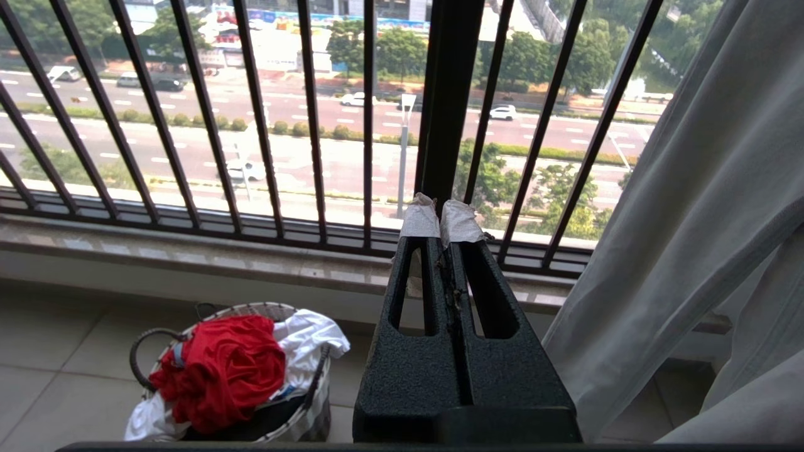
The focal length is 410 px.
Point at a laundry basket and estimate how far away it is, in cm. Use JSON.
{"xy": [305, 427], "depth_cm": 82.2}
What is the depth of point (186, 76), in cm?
92.0
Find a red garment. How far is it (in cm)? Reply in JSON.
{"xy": [227, 380], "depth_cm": 77.7}
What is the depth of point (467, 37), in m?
0.775
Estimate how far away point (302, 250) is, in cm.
118.5
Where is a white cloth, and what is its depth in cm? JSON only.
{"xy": [710, 208], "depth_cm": 41.3}
